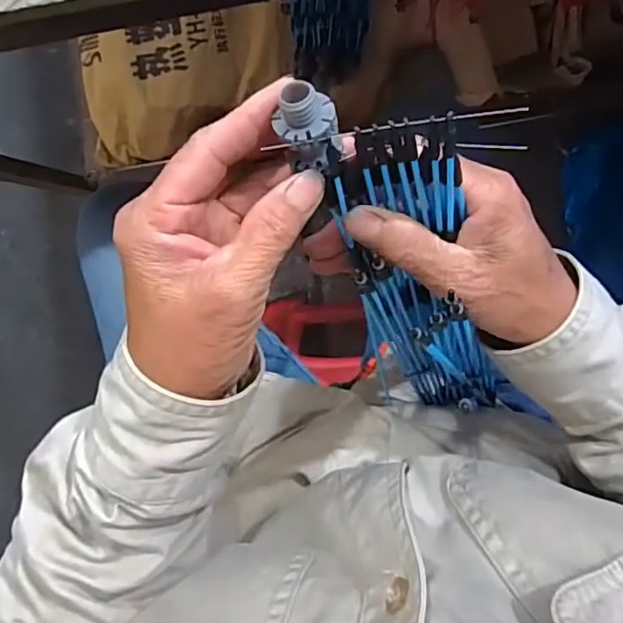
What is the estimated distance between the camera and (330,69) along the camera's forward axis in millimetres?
756

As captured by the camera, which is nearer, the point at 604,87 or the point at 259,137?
the point at 259,137

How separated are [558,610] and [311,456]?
195mm

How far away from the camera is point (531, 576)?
0.23 metres

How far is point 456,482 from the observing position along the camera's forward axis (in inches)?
11.35

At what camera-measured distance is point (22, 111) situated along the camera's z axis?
3.461ft

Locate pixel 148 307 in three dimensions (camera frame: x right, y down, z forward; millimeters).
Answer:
(-60, -3, 218)

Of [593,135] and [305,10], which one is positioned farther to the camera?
[593,135]

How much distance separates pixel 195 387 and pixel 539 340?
0.15m

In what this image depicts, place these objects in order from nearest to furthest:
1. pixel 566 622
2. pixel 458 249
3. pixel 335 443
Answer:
pixel 566 622, pixel 458 249, pixel 335 443

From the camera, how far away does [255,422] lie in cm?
46.5

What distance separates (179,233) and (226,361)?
52 millimetres

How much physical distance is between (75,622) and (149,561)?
1.43 inches

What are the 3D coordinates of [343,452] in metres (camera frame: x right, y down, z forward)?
(0.021, 0.083, 0.371)

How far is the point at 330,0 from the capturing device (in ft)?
2.33

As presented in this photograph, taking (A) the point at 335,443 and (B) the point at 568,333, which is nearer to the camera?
(B) the point at 568,333

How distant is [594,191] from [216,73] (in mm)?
646

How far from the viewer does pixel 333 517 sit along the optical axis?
28.8 centimetres

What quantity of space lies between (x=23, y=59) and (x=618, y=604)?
115.5 cm

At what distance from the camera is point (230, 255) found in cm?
21.8

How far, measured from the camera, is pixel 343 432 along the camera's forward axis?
38.5cm

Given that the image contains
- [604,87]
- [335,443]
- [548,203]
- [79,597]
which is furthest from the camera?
[548,203]

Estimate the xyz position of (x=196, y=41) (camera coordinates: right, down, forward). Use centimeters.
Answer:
(-17.1, -40.7, 81.3)
